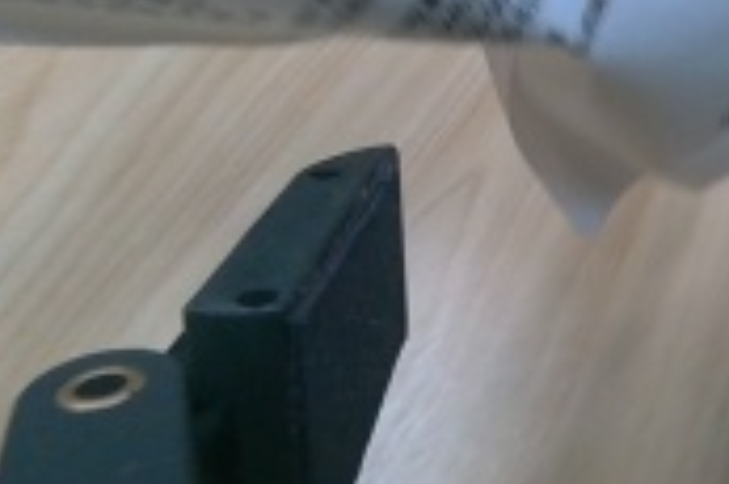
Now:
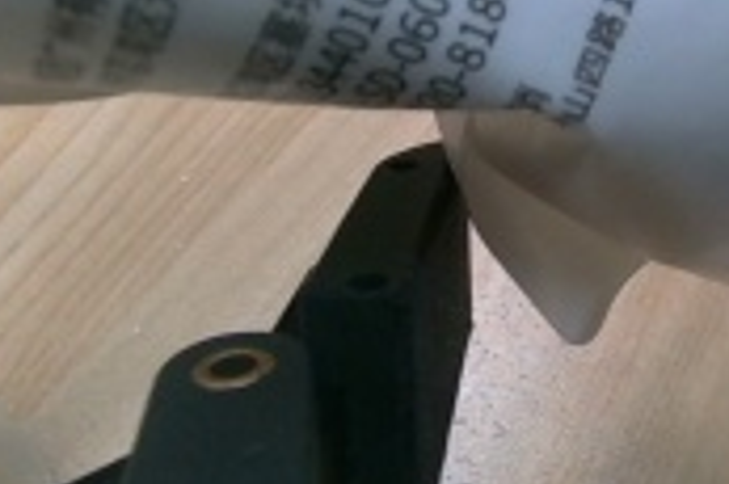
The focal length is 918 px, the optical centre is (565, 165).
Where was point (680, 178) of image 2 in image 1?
moved
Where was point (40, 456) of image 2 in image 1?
out of view
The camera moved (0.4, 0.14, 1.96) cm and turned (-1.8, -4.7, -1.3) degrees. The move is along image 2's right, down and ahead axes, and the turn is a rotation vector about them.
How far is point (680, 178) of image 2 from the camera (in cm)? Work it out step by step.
Same point in image 1: it moved, so can't triangulate
Depth by eye: about 7.6 cm
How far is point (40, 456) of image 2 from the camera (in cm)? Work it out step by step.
Same point in image 1: out of view, so can't triangulate
Depth by eye: about 14.7 cm
